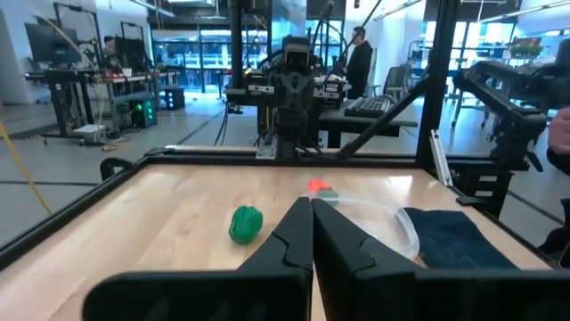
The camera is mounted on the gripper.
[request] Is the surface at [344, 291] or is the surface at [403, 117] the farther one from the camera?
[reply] The surface at [403, 117]
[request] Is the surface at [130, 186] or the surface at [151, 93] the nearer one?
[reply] The surface at [130, 186]
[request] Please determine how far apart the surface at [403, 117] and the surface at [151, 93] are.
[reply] Around 4.52 m
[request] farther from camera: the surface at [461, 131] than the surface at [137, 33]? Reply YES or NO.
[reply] NO
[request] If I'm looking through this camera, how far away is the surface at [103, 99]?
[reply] Around 3.84 m
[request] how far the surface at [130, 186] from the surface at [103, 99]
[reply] Around 3.98 m
